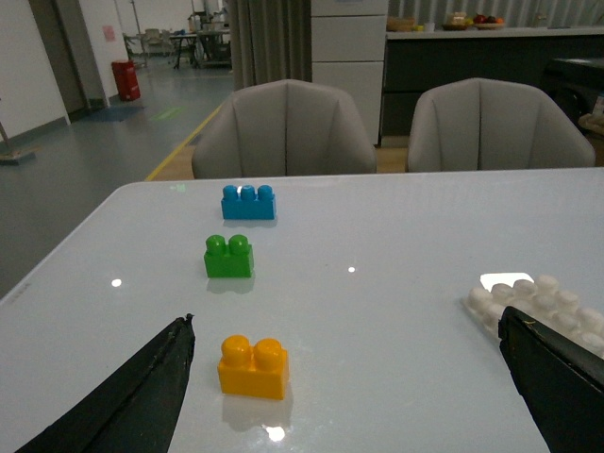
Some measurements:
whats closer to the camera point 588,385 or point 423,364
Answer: Point 588,385 is closer.
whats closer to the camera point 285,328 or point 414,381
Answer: Point 414,381 is closer.
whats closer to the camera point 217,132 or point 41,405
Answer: Point 41,405 is closer.
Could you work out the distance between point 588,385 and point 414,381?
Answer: Roughly 0.346 meters.
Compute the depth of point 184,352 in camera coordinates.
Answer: That's 0.094 meters.
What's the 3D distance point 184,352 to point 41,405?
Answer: It comes to 0.396 meters.
